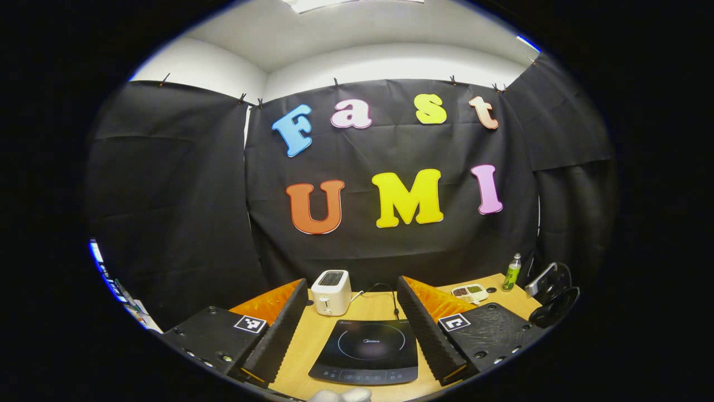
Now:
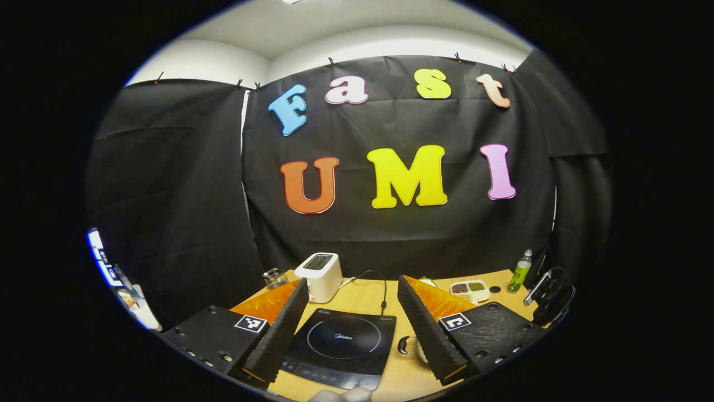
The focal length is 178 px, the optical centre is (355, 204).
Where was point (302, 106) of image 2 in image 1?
[307, 127]
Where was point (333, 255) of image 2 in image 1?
[344, 272]
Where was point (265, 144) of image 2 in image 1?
[269, 165]
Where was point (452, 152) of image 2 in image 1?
[447, 174]
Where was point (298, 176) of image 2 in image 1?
[304, 198]
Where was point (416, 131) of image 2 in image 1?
[416, 156]
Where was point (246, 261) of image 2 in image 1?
[250, 279]
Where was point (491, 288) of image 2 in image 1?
[487, 289]
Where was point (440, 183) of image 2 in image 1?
[437, 203]
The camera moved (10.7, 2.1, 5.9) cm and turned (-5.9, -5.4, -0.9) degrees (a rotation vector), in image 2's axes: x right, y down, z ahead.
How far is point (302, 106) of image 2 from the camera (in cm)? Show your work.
Match in image 1: (307, 127)
Lens distortion: too large to triangulate
Depth by eye ≈ 80.4 cm
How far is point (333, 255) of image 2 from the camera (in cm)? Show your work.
Match in image 1: (344, 272)
Lens distortion: too large to triangulate
Depth by eye ≈ 69.1 cm
